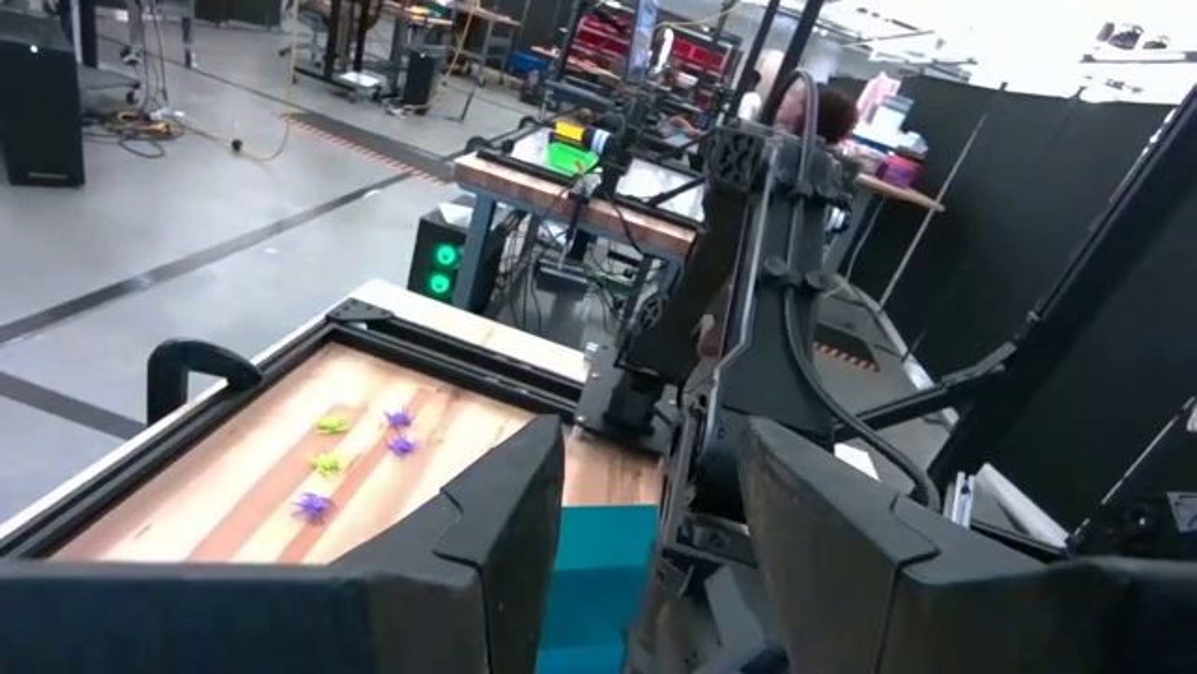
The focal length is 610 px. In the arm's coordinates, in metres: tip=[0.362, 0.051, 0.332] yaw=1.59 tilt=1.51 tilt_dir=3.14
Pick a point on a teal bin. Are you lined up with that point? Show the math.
Teal bin: at (605, 543)
Spot straight below the gripper: below the image
Gap right in the image ~ 0.080 m
Gap up in the image ~ 0.317 m
Image right, in the arm's axes = (cos(yaw), sin(yaw)) = (cos(1.59), sin(1.59)) = (-0.019, 1.000)
Image up, in the arm's axes = (-sin(yaw), cos(yaw)) = (-1.000, -0.019)
Move = gap right * image right + gap up * image up = 0.080 * (-0.019, 1.000) + 0.317 * (-1.000, -0.019) = (-0.319, 0.074) m
Target = tip + move = (0.362, 0.051) + (-0.319, 0.074) = (0.043, 0.125) m
Length of the move = sqrt((-0.319)**2 + 0.074**2) = 0.327 m
Lined up (within 0.02 m)? 0.327 >= 0.02, so no
